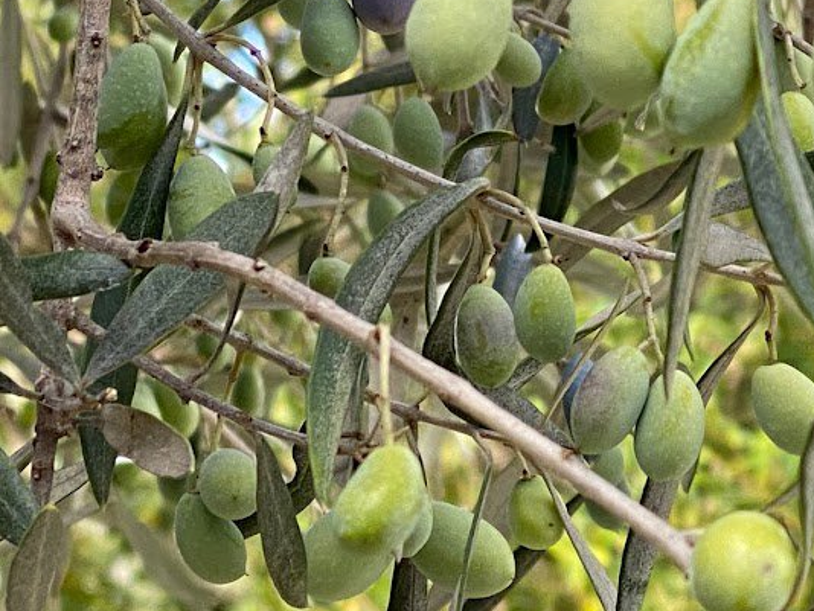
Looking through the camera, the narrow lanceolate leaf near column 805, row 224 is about 318 millimetres away.
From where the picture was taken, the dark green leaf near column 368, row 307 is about 384 millimetres away.
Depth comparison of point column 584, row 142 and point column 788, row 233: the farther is point column 584, row 142.
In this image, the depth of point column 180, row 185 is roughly 431 millimetres.
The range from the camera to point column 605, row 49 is 311 millimetres.
